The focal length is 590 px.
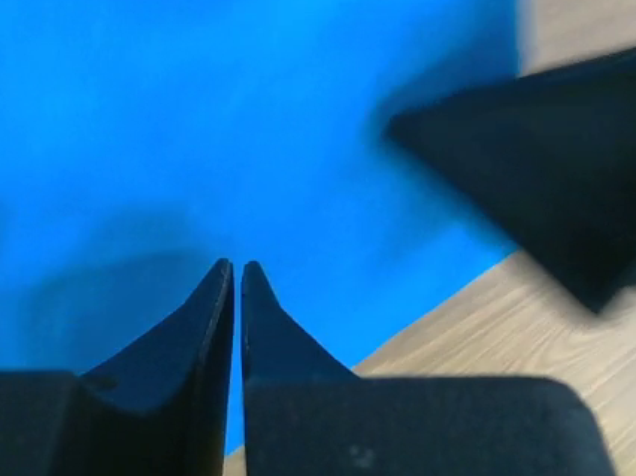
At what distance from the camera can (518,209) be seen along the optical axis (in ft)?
0.537

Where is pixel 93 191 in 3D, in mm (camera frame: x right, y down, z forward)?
(-63, -13, 157)

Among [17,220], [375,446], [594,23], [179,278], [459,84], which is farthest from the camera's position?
[594,23]

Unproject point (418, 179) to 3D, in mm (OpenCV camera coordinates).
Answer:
(38, -22, 225)

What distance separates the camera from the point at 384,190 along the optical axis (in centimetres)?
21.7

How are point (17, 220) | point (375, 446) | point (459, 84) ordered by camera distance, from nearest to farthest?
1. point (375, 446)
2. point (17, 220)
3. point (459, 84)

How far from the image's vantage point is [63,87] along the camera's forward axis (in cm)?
14.5

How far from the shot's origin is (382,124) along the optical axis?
0.685 feet

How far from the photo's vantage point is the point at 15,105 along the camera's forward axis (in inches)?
5.51

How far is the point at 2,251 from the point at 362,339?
0.442 ft

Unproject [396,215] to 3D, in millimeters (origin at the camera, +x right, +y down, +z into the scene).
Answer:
(29, -9, 223)

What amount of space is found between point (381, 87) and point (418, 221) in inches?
2.20

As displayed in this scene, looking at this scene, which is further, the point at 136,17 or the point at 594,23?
the point at 594,23

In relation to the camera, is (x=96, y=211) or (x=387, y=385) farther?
(x=96, y=211)

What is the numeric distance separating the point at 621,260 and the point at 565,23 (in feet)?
0.474

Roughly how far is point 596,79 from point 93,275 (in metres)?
0.141

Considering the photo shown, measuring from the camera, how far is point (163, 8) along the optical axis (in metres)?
0.154

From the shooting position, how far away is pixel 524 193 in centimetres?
16.2

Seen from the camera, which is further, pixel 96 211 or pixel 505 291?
pixel 505 291

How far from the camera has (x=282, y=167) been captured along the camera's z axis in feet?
0.623

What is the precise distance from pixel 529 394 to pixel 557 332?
0.977 feet

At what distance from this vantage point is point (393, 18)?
19.9 cm
